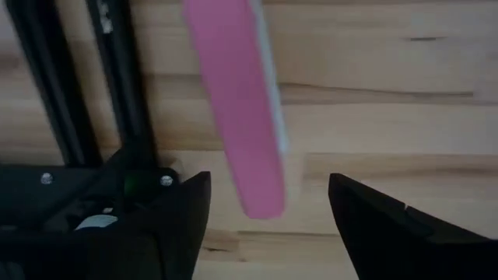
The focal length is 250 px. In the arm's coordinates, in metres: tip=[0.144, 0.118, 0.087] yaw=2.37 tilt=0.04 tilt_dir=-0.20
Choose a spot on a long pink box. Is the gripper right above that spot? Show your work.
Long pink box: pixel (243, 101)
Going straight down, the gripper lands at: (271, 155)
Error right in the picture ≈ -0.015 m
Error up in the picture ≈ 0.030 m
Picture right, in the arm's axes = (cos(yaw), sin(yaw)) = (cos(2.37), sin(2.37)) = (-0.717, 0.697)
Picture up, in the arm's axes = (-sin(yaw), cos(yaw)) = (-0.697, -0.717)
Move = error right × picture right + error up × picture up = -0.015 × (-0.717, 0.697) + 0.030 × (-0.697, -0.717) = (-0.010, -0.032) m
New position = tip + move = (0.144, 0.118) + (-0.010, -0.032) = (0.134, 0.086) m
Length of the move = √((-0.010)² + (-0.032)²) = 0.034 m
Lined up (within 0.02 m)? 0.034 ≥ 0.02, so no
